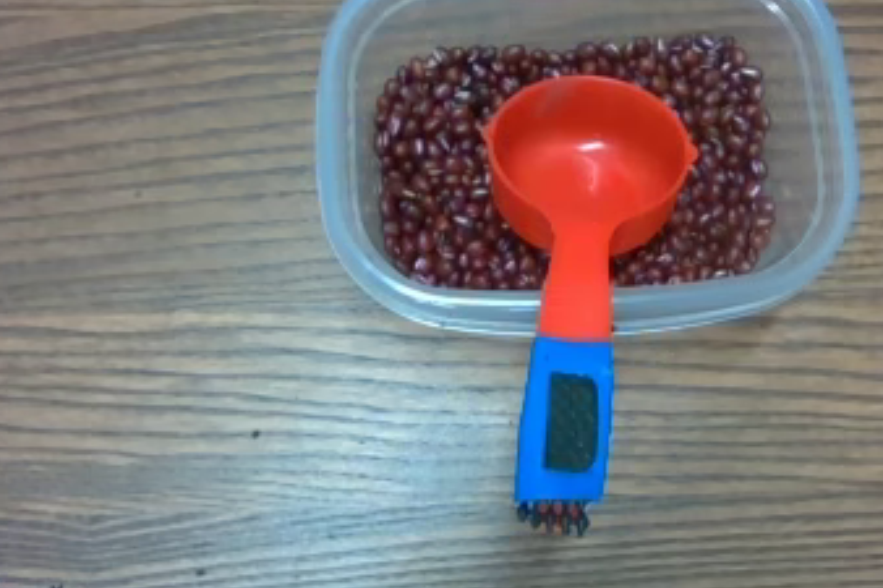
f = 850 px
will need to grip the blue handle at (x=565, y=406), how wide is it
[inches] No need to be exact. Approximately 1 in.
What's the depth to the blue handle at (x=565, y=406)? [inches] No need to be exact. Approximately 9 in.
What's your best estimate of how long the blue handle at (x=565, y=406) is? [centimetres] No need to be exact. Approximately 4 cm.
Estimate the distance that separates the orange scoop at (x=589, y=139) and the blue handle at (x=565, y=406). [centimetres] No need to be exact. Approximately 12 cm.
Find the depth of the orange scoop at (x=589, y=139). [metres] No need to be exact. Approximately 0.30 m.
